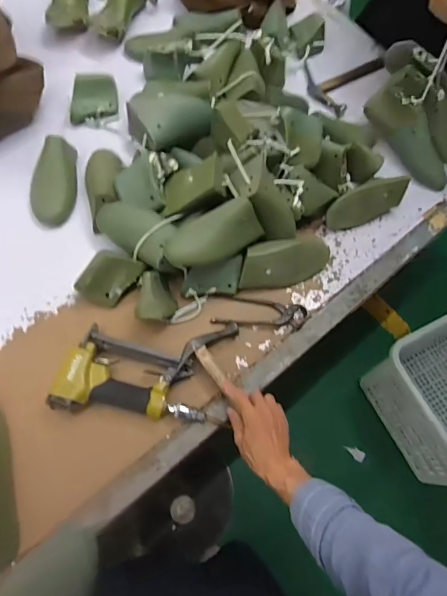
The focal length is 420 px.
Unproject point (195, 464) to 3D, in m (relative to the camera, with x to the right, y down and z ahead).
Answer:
(-0.080, 0.472, 1.200)

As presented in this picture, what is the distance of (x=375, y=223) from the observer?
86.6 cm

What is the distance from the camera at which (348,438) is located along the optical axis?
1.36 m

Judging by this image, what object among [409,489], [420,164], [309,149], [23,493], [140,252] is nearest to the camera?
[23,493]

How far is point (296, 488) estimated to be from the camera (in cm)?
54.1

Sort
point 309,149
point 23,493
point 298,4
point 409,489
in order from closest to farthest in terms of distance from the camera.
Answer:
point 23,493, point 309,149, point 298,4, point 409,489

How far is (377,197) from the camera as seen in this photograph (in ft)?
2.73

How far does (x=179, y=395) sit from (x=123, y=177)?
388 millimetres

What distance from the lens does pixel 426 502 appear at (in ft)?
4.22

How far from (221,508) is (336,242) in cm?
82.3

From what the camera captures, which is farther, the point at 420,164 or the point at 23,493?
the point at 420,164

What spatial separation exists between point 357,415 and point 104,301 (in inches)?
39.32

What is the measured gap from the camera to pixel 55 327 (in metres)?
0.70

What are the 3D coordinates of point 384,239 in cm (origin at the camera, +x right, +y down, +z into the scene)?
(32.4, -11.7, 84.5)

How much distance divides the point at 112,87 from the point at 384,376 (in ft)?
3.70

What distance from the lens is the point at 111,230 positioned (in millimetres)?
756

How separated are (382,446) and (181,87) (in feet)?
3.91

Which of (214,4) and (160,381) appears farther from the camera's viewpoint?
(214,4)

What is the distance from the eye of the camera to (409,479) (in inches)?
52.14

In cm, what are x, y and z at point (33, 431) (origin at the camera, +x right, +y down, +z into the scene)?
(-27.8, 19.6, 61.7)

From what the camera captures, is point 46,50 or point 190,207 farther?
point 46,50

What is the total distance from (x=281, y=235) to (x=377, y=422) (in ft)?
3.01

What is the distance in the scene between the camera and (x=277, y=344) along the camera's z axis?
727 millimetres
